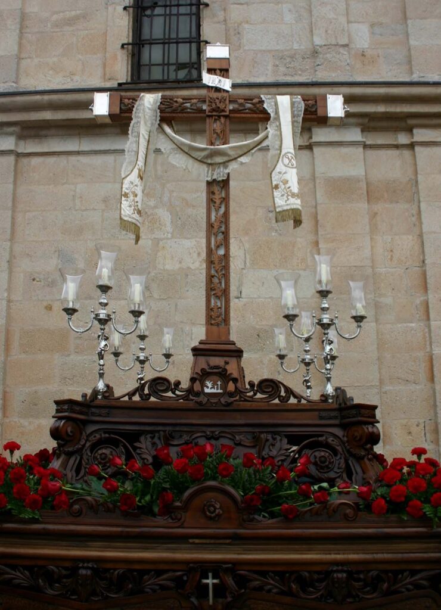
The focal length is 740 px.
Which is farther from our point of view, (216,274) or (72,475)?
(216,274)

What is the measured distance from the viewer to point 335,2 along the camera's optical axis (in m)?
8.48

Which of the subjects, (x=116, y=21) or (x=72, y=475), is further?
(x=116, y=21)

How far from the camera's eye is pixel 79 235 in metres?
7.86

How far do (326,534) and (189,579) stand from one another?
0.66 m

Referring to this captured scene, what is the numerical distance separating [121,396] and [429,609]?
1969 millimetres

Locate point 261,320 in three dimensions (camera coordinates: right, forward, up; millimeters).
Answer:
(418, 7477, -153)

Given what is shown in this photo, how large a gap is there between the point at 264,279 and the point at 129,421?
3.62 metres

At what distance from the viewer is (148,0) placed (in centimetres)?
898

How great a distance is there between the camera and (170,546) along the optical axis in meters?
3.43

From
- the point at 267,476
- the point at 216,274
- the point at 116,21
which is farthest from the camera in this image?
the point at 116,21

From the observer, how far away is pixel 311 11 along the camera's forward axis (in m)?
8.48

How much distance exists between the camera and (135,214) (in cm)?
524

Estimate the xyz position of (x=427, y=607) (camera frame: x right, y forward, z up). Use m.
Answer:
(0.96, 3.44, -1.40)

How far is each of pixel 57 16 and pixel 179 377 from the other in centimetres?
457

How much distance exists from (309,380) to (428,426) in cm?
179

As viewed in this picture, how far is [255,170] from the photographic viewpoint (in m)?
7.96

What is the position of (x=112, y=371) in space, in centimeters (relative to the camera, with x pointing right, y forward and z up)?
(-106, 730, -65)

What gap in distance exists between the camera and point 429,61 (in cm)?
822

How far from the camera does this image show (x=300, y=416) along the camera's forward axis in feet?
14.2

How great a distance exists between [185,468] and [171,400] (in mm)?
790

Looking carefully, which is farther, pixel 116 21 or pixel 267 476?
pixel 116 21

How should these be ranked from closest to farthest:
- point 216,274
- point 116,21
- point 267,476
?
point 267,476 < point 216,274 < point 116,21
